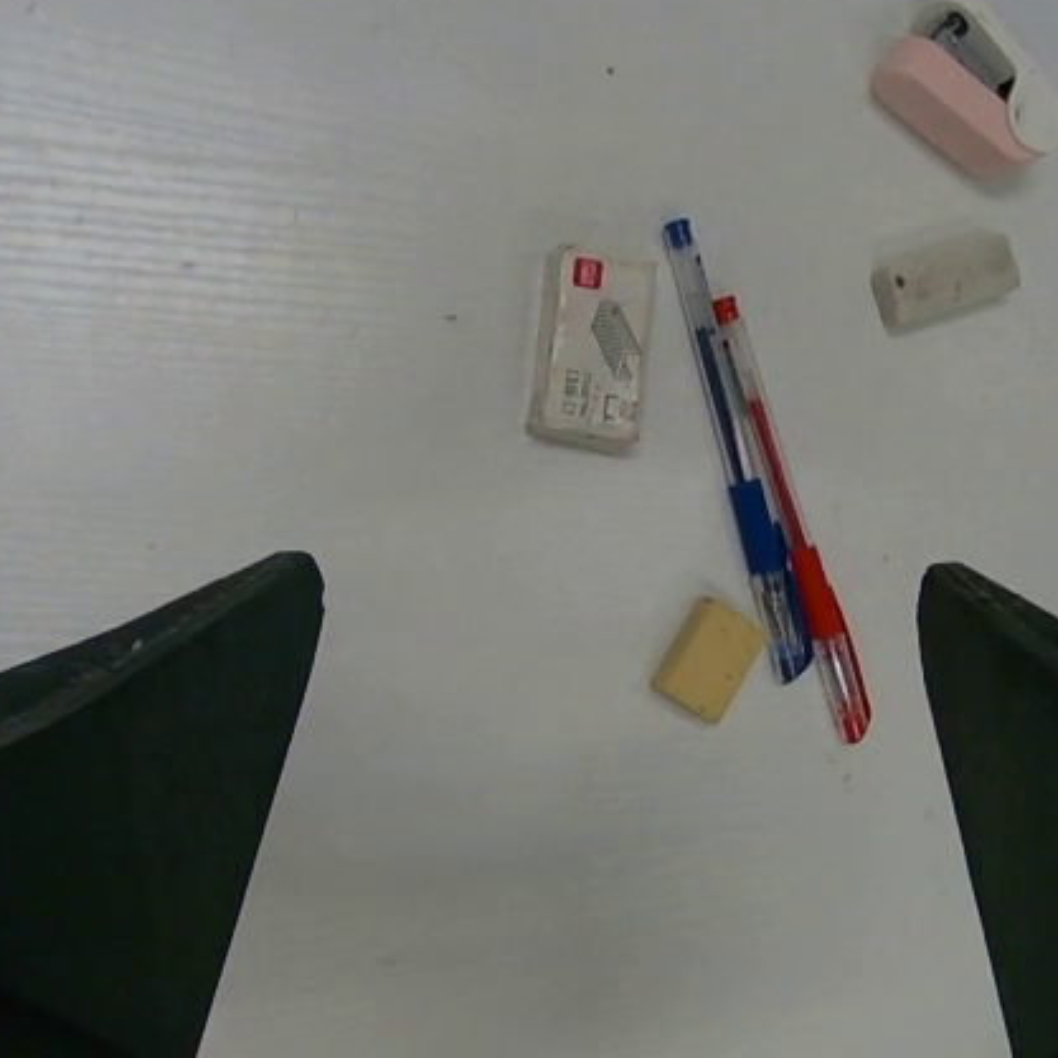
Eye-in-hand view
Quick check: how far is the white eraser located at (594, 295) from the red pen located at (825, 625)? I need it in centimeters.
12.7 cm
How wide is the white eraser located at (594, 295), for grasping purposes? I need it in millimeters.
31 mm
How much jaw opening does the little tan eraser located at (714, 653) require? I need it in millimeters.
24 mm
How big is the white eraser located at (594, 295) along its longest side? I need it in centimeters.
5.4 cm
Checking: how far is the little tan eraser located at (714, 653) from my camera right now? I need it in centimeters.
29.8 cm
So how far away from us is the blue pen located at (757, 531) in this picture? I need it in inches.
12.2 in
